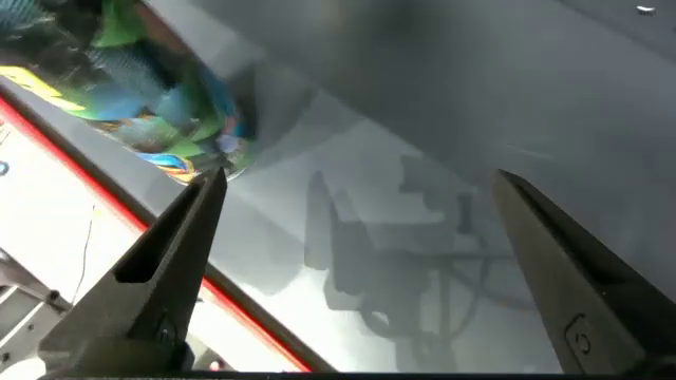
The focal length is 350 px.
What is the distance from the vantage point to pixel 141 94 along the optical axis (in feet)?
0.439

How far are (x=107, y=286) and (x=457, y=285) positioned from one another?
188 millimetres

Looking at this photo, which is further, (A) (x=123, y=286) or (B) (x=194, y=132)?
(B) (x=194, y=132)

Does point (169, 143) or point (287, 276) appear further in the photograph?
point (287, 276)

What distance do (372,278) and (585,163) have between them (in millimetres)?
158

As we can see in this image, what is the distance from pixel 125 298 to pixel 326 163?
0.585ft

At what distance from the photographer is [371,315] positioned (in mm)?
210

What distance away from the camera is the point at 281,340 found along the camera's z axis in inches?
8.34

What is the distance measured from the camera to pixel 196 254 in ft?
0.309

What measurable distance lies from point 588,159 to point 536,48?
8.9 cm

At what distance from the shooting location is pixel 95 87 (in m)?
0.119

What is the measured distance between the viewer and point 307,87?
0.257 metres

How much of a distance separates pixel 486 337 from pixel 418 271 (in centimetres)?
5.2

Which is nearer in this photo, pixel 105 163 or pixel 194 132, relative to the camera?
pixel 194 132

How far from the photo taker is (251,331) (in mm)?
215

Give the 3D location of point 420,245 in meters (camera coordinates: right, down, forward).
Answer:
(0.054, 0.035, 0.219)

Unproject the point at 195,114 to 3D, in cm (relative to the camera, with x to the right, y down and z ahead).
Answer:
(-6.7, -3.7, 16.7)

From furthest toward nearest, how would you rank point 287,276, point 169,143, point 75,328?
point 287,276
point 169,143
point 75,328

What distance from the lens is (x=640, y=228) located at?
8.29 inches

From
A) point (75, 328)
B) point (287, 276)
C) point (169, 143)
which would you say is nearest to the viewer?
point (75, 328)

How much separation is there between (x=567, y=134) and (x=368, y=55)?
0.149 metres

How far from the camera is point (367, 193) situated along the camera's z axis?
23.1 centimetres

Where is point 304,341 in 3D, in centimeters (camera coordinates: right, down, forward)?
(-1.9, 9.2, 21.0)
